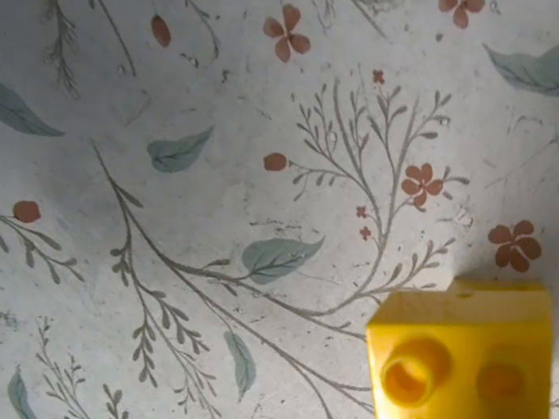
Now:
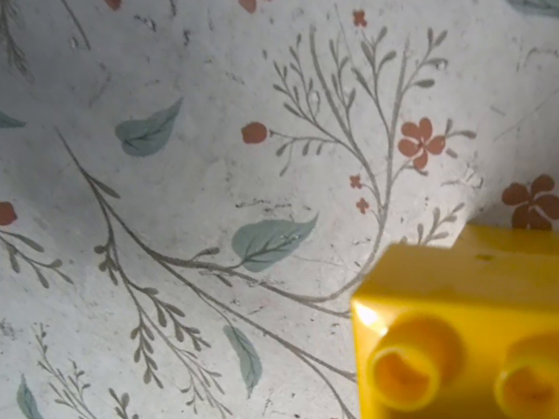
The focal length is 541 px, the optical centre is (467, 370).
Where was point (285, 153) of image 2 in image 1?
[301, 182]
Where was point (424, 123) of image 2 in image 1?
[426, 167]
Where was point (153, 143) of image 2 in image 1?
[181, 162]
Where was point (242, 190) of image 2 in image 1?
[258, 210]
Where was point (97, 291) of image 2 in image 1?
[107, 291]
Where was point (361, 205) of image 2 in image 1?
[364, 232]
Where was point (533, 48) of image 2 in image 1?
[522, 116]
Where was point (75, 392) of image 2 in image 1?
[68, 386]
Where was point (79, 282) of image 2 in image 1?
[90, 280]
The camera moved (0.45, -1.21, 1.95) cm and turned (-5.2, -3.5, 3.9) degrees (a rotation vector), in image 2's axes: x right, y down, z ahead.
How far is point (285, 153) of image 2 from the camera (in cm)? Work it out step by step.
Match in image 1: (301, 182)
Lens distortion: small, but non-square pixels can throw off triangulation
Depth ~ 16.1 cm
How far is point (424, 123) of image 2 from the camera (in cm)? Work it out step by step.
Match in image 1: (426, 167)
Lens distortion: small, but non-square pixels can throw off triangulation
Depth ~ 15.1 cm
